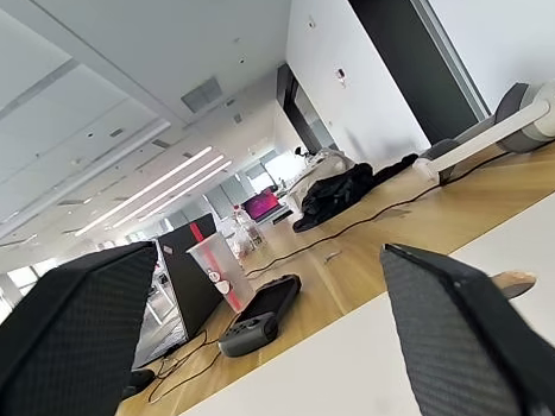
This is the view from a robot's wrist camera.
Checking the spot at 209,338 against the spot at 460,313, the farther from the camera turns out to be the spot at 209,338.
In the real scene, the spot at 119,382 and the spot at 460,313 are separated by 0.07 meters, point to point.
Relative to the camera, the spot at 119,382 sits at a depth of 0.07 meters.
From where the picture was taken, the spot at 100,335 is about 0.07 meters away.
